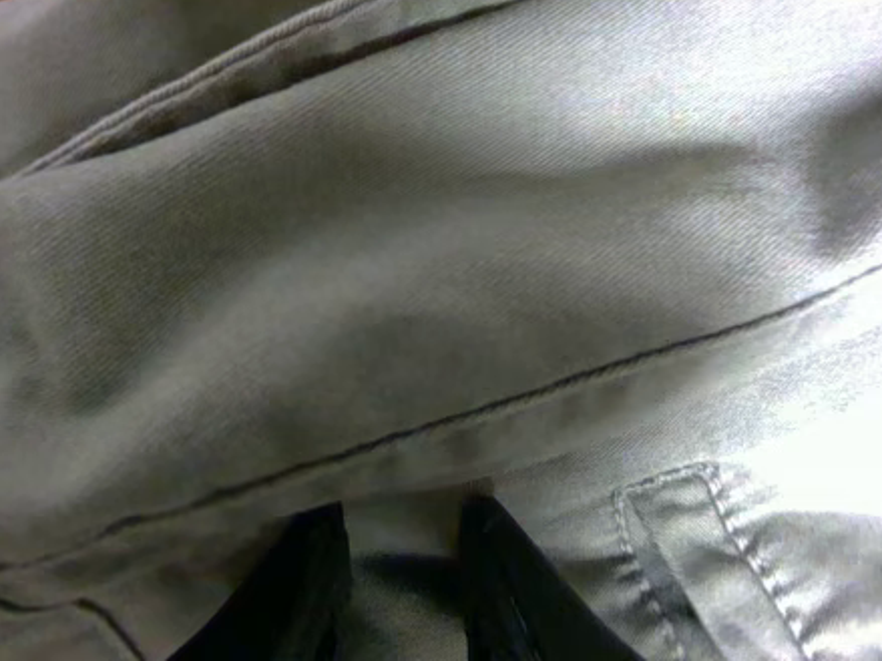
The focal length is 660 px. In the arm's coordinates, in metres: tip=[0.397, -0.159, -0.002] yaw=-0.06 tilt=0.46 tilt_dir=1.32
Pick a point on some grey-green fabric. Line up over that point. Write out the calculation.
Grey-green fabric: pixel (390, 226)
Where the gripper would land: (395, 530)
Error right in the picture ≈ -0.002 m
Error up in the picture ≈ 0.044 m
Picture right, in the arm's axes = (cos(yaw), sin(yaw)) = (cos(-0.06), sin(-0.06)) = (0.998, -0.060)
Picture up, in the arm's axes = (-sin(yaw), cos(yaw)) = (0.060, 0.998)
Move = error right * picture right + error up * picture up = -0.002 * (0.998, -0.060) + 0.044 * (0.060, 0.998) = (0.001, 0.044) m
Target = tip + move = (0.397, -0.159) + (0.001, 0.044) = (0.398, -0.115) m
Length of the move = sqrt(0.001^2 + 0.044^2) = 0.044 m
Already lined up (within 0.02 m)? 0.044 >= 0.02, so no
